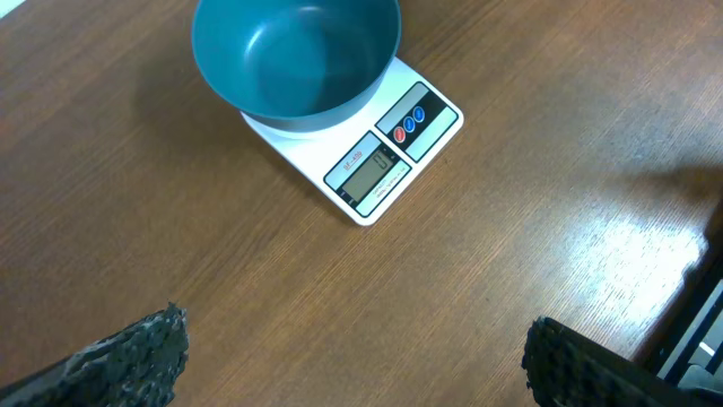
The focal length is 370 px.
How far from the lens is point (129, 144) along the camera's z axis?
38.2cm

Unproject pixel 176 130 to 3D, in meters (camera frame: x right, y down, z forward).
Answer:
(-0.195, -0.077, 0.384)

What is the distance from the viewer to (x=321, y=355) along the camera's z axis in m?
0.325

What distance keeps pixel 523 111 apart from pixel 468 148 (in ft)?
0.243

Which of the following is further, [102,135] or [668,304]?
[102,135]

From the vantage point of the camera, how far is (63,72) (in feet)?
1.331

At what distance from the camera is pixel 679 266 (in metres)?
0.340

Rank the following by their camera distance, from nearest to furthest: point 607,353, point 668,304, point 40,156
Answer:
point 607,353 → point 668,304 → point 40,156

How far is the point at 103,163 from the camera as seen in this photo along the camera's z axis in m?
0.377

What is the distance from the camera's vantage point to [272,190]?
1.198ft

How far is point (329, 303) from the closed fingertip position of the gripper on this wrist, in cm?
25.0

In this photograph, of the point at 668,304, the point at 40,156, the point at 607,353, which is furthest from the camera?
the point at 40,156

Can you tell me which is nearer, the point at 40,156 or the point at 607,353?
the point at 607,353

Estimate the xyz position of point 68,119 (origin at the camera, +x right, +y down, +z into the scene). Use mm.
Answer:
(-316, -91, 390)

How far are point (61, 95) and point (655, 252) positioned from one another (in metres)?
0.632

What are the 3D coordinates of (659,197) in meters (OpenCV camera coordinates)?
(0.292, -0.007, 0.357)

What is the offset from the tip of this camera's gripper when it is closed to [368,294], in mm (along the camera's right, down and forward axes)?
(7, 49, 243)

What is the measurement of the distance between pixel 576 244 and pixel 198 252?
361 millimetres

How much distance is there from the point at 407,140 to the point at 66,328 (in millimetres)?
363

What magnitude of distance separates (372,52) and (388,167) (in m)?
0.111

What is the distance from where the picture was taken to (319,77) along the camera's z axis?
355 mm

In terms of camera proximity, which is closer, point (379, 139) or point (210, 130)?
point (379, 139)

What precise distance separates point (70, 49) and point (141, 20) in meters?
0.085

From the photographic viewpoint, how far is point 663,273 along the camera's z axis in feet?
1.111

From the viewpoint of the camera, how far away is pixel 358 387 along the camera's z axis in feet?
1.044

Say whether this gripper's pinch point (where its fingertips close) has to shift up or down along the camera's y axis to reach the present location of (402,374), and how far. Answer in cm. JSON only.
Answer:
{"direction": "down", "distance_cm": 11.6}

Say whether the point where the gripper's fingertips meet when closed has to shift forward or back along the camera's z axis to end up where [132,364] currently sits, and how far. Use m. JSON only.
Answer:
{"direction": "back", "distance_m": 0.022}
